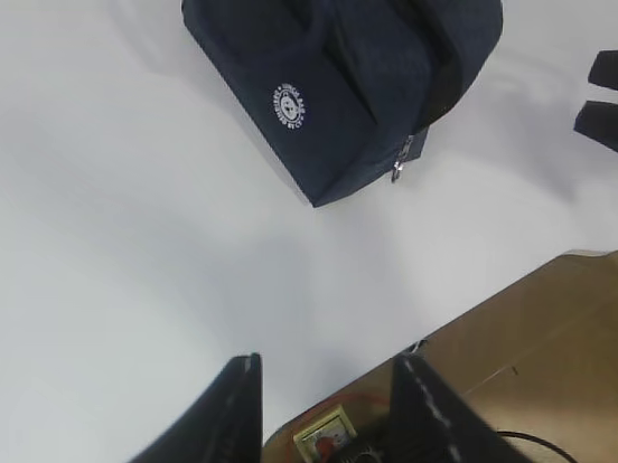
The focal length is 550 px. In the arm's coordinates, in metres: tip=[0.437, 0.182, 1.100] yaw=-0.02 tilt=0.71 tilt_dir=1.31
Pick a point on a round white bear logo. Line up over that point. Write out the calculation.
Round white bear logo: pixel (289, 106)
Where the gripper would land: (237, 425)
Error right in the image ≈ 0.021 m
Error up in the image ≈ 0.235 m
Image right, in the arm's axes = (cos(yaw), sin(yaw)) = (cos(-0.02), sin(-0.02)) = (1.000, -0.020)
Image up, in the arm's axes = (-sin(yaw), cos(yaw)) = (0.020, 1.000)
Move = error right * image right + error up * image up = 0.021 * (1.000, -0.020) + 0.235 * (0.020, 1.000) = (0.026, 0.235) m
Goal = tip + move = (0.437, 0.182) + (0.026, 0.235) = (0.463, 0.417) m
Distance to move = sqrt(0.026^2 + 0.235^2) = 0.236 m
Lined up to begin with (within 0.02 m)? 0.236 >= 0.02, so no
